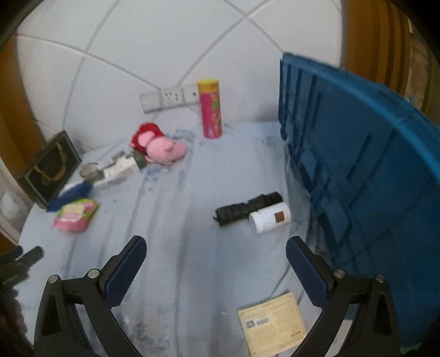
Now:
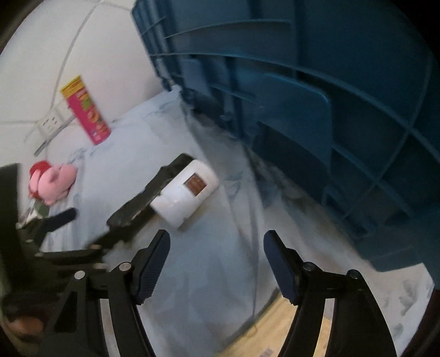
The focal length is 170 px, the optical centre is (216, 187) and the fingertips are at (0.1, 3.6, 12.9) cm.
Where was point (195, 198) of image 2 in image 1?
[275, 223]
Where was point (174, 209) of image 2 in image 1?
[263, 223]
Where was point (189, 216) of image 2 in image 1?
[266, 230]
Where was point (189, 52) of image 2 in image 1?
[313, 146]
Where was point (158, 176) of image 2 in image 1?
[258, 199]
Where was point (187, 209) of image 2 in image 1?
[268, 226]
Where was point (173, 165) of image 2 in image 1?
[269, 196]
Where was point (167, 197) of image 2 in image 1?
[262, 215]
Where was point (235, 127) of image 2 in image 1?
[315, 201]
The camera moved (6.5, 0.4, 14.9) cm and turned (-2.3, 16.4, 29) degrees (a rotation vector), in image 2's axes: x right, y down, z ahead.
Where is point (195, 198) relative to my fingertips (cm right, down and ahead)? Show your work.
Match in image 1: (275, 223)
Lens distortion: too large to triangulate
Depth ≈ 18.9 cm
Right of the camera = (x - centre x) × depth / focal length = (195 - 216) × 18.9 / 170 = -2.3 cm
Down from the camera = (y - centre y) × depth / focal length = (198 - 187) × 18.9 / 170 = 1.2 cm
Offset = (right, down, depth) - fingertips = (-2.3, 1.2, 18.9) - (0.1, 3.6, 12.9) = (-2.4, -2.4, 6.0) cm
Between the fingers? no
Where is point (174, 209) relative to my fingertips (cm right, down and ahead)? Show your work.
Match in image 1: (263, 223)
Lens distortion: too large to triangulate
Depth ≈ 17.9 cm
Right of the camera ≈ -4.6 cm
Down from the camera ≈ 2.3 cm
Offset = (right, down, depth) - fingertips = (-4.6, 2.3, 17.9) - (0.1, 3.6, 12.9) = (-4.7, -1.3, 5.0) cm
Between the fingers? no
